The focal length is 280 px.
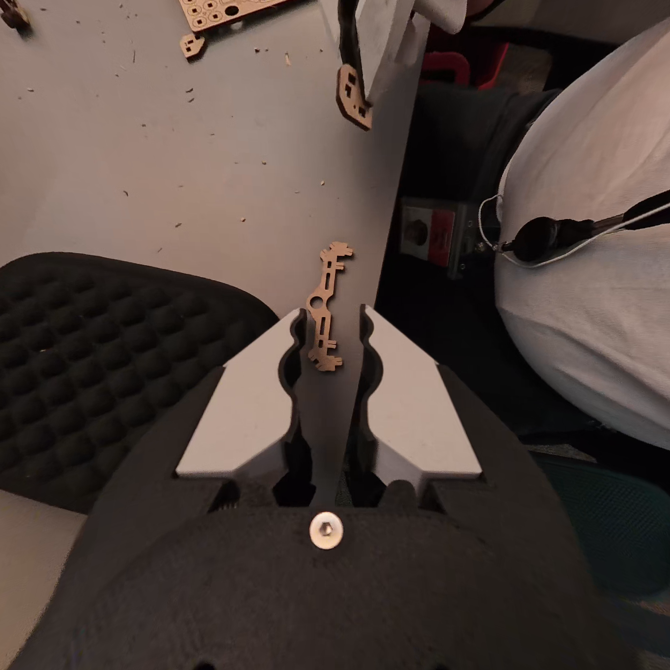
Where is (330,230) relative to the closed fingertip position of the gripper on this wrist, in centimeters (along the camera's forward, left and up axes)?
(1.9, 0.2, 4.9)

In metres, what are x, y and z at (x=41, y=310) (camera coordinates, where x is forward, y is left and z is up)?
(0.149, 0.156, 0.013)

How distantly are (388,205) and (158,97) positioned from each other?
182 mm

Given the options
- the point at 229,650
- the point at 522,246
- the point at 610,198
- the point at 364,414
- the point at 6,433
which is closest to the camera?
the point at 229,650

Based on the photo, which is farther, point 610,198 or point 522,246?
point 522,246

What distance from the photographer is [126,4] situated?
0.217 m

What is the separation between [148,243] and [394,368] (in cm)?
17.4

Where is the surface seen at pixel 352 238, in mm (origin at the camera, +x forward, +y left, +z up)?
(170, -10, 58)

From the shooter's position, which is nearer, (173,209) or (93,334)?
(93,334)

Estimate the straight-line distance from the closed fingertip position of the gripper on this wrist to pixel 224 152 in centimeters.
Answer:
13.3

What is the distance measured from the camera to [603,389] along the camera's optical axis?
8.12 inches

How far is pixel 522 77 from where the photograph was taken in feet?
2.326

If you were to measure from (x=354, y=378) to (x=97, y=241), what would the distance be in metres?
0.183

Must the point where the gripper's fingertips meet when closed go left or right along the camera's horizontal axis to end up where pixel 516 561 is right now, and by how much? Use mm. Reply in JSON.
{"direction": "right", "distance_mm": 32}

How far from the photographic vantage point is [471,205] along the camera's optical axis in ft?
0.891

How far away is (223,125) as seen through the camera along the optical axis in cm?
19.1

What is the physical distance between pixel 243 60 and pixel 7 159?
0.581ft

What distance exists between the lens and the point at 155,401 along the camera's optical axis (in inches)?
5.37

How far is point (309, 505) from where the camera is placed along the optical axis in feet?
0.465

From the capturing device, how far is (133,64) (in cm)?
20.5

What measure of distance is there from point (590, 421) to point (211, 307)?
1.219 ft

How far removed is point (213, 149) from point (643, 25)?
1.636 ft

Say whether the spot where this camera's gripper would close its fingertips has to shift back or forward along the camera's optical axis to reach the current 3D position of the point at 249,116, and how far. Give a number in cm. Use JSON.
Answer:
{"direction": "forward", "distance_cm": 3.8}

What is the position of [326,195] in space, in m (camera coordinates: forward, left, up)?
(0.176, 0.005, 0.087)

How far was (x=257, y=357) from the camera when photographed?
9.9cm

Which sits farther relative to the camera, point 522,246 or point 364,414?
point 522,246

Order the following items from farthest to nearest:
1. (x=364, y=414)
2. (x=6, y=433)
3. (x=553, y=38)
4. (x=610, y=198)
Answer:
(x=553, y=38), (x=610, y=198), (x=6, y=433), (x=364, y=414)
